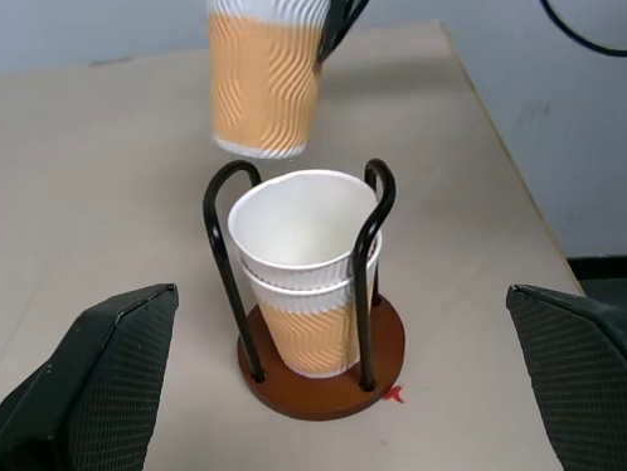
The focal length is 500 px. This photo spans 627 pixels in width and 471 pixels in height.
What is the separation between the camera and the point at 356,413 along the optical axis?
0.876 feet

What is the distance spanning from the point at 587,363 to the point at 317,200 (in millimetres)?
194

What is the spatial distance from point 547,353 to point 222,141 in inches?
8.87

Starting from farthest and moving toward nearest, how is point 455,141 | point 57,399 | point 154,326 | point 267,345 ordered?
point 455,141, point 267,345, point 154,326, point 57,399

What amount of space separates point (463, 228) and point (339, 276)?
172 mm

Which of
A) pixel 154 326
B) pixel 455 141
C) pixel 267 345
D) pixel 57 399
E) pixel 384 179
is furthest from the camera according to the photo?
pixel 455 141

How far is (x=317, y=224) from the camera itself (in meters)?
0.267

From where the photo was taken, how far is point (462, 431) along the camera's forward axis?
9.94 inches

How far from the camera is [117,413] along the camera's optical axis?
0.231 feet

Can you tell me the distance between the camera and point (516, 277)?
1.061ft

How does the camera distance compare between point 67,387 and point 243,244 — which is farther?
point 243,244

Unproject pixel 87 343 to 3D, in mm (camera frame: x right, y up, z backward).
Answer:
(-33, -16, -69)

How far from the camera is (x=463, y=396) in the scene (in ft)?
0.875

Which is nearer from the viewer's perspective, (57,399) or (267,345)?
(57,399)

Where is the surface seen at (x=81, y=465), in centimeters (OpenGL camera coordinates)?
(-3.0, -3.0, -6.0)

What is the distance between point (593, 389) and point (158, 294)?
7.5 centimetres

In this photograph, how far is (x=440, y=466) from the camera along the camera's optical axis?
24.1 cm

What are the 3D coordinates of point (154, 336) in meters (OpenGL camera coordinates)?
(-0.029, -0.018, -0.088)

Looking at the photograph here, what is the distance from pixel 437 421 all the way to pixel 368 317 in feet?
0.232

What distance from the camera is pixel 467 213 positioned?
37.7 centimetres

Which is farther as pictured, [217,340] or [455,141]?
[455,141]

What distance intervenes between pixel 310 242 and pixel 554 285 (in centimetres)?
16.1

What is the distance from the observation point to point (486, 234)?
14.06 inches
